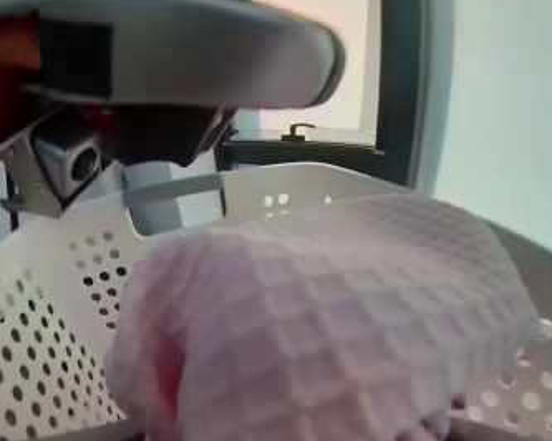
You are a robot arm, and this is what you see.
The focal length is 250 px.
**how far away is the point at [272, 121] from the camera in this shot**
Around 45.1 in.

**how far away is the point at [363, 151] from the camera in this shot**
Around 31.1 in.

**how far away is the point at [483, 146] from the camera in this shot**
Around 23.8 in.

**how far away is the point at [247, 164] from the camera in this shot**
Around 49.2 in.

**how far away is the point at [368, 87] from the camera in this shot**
Around 30.2 in.

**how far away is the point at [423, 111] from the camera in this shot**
Around 25.0 in.

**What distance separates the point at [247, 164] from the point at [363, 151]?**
Around 24.4 in.

